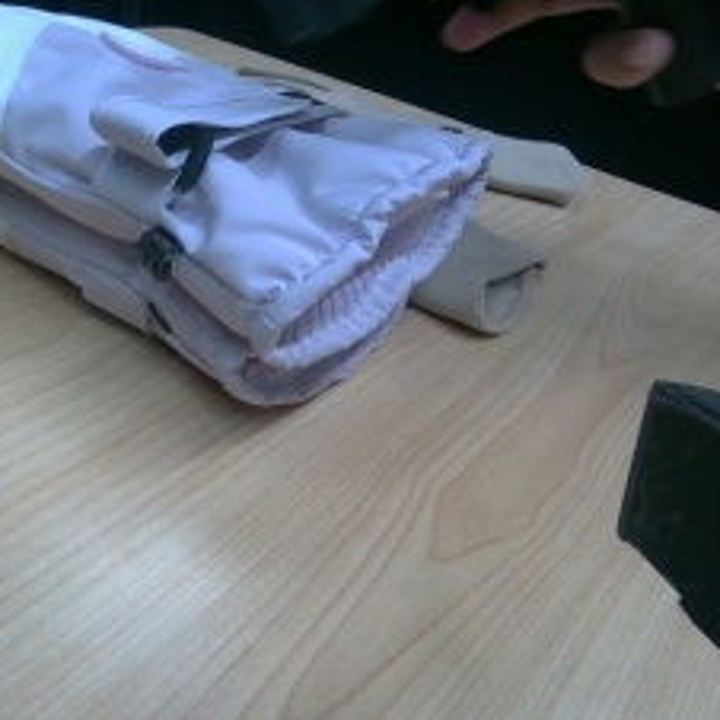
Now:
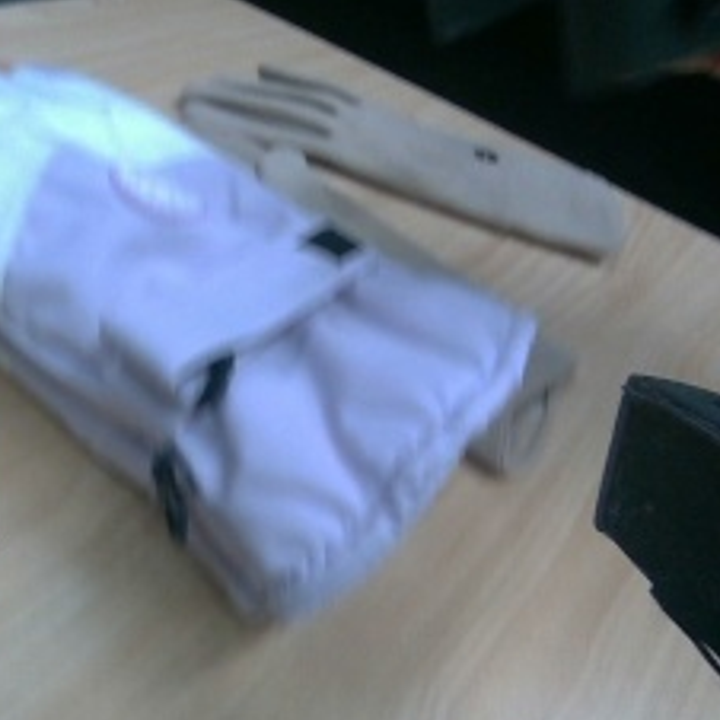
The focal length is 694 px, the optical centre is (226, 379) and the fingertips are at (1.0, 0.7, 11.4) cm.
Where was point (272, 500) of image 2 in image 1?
[251, 238]
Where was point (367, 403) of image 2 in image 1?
[337, 178]
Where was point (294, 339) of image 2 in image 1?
[269, 153]
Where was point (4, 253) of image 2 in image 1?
[4, 91]
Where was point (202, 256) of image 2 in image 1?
[183, 90]
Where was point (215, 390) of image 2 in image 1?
[196, 172]
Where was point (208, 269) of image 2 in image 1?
[188, 95]
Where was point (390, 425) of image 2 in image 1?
[358, 186]
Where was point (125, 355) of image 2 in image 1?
[114, 129]
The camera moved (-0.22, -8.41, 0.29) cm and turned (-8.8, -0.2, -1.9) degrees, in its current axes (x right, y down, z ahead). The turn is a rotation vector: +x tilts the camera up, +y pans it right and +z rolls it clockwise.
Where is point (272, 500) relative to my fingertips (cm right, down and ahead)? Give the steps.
Match in image 1: (251, 238)
Lens distortion: small
Without the rotation = (251, 238) rotated by (8.8, 0.2, 1.9) degrees = (261, 123)
Shift in y = 123 − 500 = -377 px
Pixels from centre = 123 − 379 = -256 px
Depth = (focal length × move down − pixels from centre × move ahead) ÷ shift = (694 × (-8.41) − (-256) × 0.29) ÷ (-377) = (-5836.54 − (-74.24)) ÷ (-377) = -5762.3 ÷ (-377) = 15.3 cm
Right of the camera = (x − centre x) × depth ÷ focal length = (272 − 226) × 15.3 ÷ 694 = 1.0 cm
Down from the camera = (y − centre y) × depth ÷ focal length = (500 − 379) × 15.3 ÷ 694 = 2.7 cm
From the fingertips = (right, down, depth) − fingertips = (1.0, 2.7, 15.3) − (1.0, 0.7, 11.4) = (0.0, 2.0, 3.9) cm
Between the fingers? no
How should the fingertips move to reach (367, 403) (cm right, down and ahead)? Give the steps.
Match in image 1: (337, 178)
Lens distortion: small
Without the rotation = (337, 178) rotated by (8.8, 0.2, 1.9) degrees = (355, 60)
Shift in y = 60 − 403 = -343 px
Pixels from centre = 60 − 379 = -319 px
Depth = (focal length × move down − pixels from centre × move ahead) ÷ shift = (694 × (-8.41) − (-319) × 0.29) ÷ (-343) = (-5836.54 − (-92.51)) ÷ (-343) = -5744.03 ÷ (-343) = 16.7 cm
Right of the camera = (x − centre x) × depth ÷ focal length = (367 − 226) × 16.7 ÷ 694 = 3.4 cm
Down from the camera = (y − centre y) × depth ÷ focal length = (403 − 379) × 16.7 ÷ 694 = 0.6 cm
From the fingertips = (right, down, depth) − fingertips = (3.4, 0.6, 16.7) − (1.0, 0.7, 11.4) = (2.4, -0.1, 5.3) cm
Between the fingers? no
